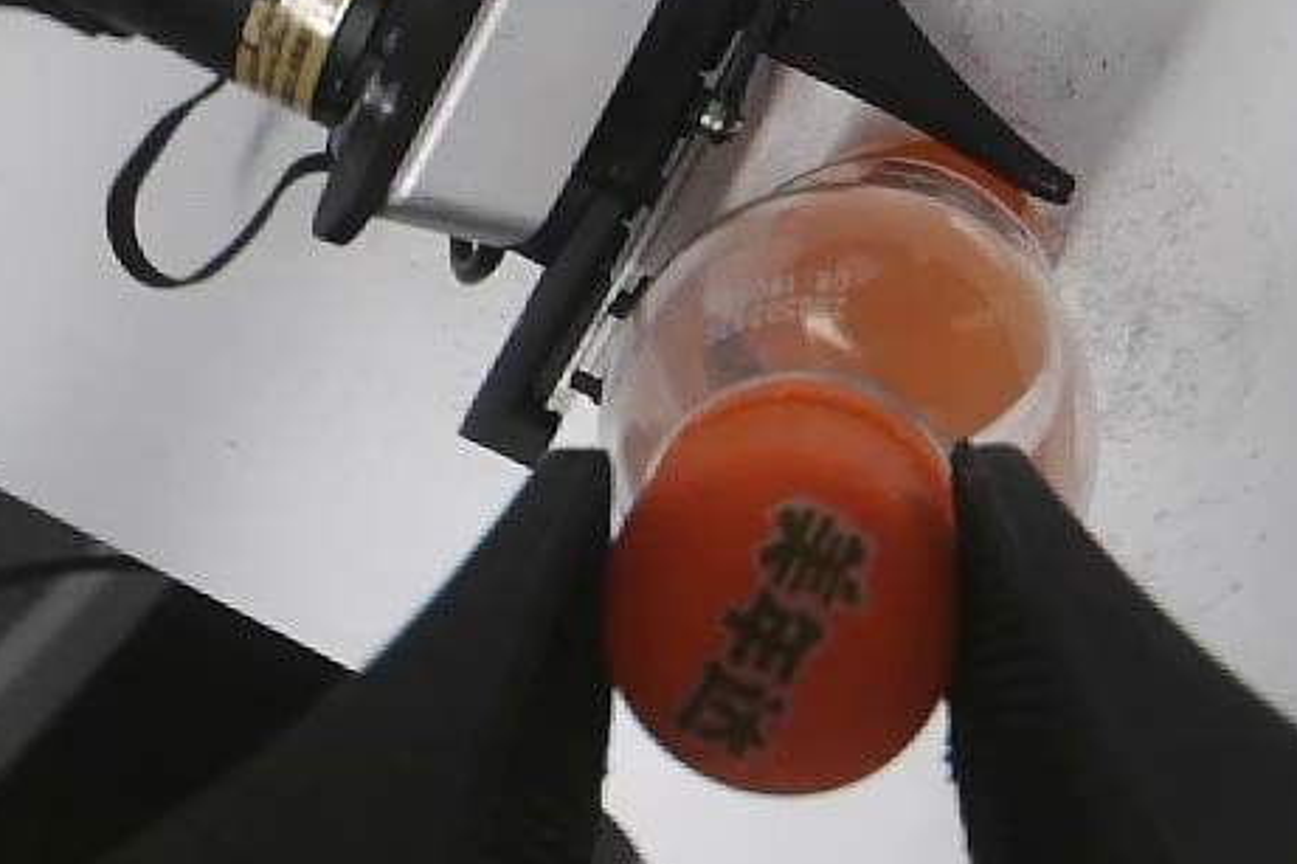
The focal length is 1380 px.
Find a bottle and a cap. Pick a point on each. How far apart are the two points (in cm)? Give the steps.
Bottle: pixel (865, 322), depth ~ 14.3 cm
Cap: pixel (783, 555), depth ~ 10.4 cm
Gap across the image ~ 1.8 cm
Depth gap = 14.3 - 10.4 = 3.9 cm
Total distance = sqrt(gap across the image**2 + depth gap**2) = sqrt(1.8**2 + 3.9**2) = 4.3 cm
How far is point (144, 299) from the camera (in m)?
0.365
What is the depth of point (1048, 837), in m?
0.079
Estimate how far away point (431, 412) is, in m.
0.360
